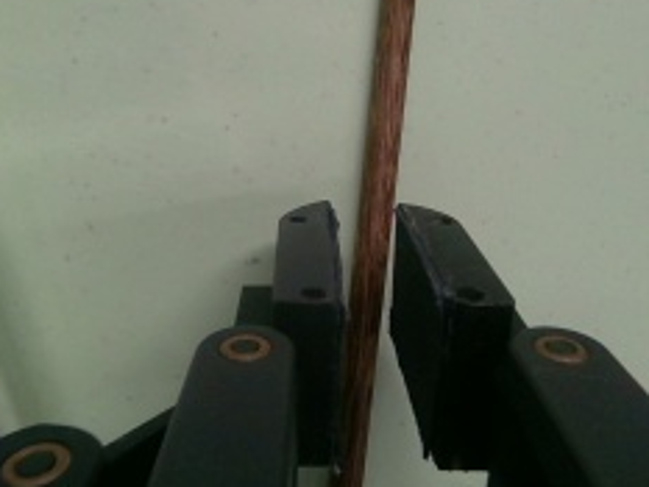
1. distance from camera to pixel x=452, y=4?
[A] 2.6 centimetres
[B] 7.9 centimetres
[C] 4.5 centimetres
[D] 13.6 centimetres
[D] 13.6 centimetres
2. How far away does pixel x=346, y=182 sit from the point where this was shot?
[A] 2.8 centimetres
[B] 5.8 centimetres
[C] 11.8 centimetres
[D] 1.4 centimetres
[C] 11.8 centimetres
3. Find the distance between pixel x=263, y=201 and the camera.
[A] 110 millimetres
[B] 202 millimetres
[A] 110 millimetres
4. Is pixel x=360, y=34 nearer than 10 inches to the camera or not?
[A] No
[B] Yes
[B] Yes
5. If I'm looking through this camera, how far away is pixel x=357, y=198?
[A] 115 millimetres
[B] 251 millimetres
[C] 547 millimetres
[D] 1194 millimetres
[A] 115 millimetres
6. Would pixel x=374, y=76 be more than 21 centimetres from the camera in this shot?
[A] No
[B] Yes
[A] No
